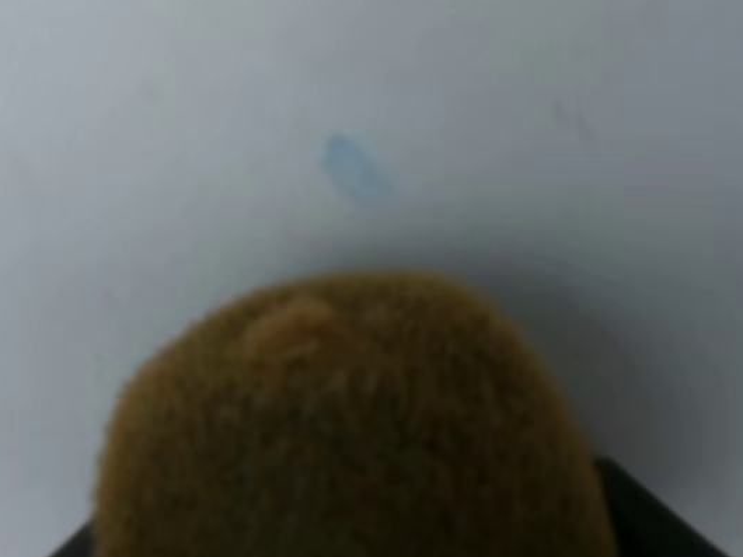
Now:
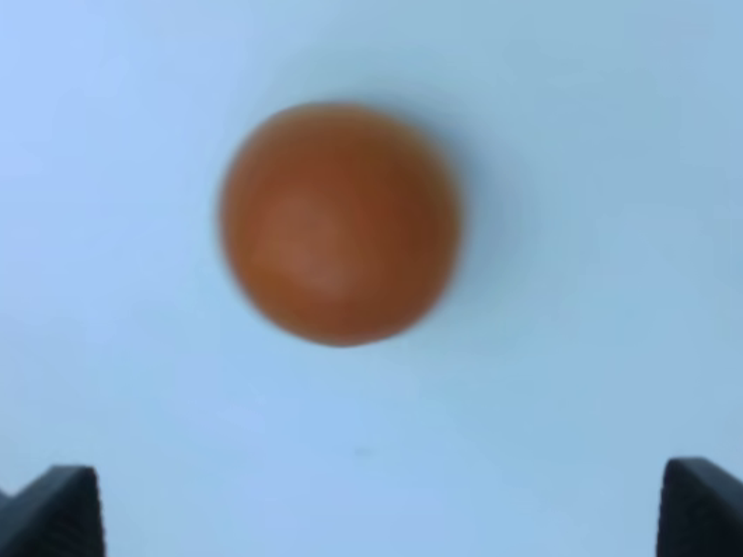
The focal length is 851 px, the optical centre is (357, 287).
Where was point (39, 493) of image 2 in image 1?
on the gripper
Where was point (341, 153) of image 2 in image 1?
out of view
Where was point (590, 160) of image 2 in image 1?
out of view
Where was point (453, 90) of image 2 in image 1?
out of view
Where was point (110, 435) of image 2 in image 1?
out of view
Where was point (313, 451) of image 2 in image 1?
out of view
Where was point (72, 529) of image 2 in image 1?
on the gripper
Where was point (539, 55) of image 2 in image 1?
out of view
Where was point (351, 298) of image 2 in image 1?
out of view
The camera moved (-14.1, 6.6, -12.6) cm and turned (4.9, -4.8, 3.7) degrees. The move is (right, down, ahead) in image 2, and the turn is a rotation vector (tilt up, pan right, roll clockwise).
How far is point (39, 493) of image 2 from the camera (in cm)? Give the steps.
In image 1: it moves with the camera, so can't triangulate
Depth ≈ 10.6 cm
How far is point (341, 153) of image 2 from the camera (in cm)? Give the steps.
In image 1: out of view, so can't triangulate
Depth ≈ 21.3 cm
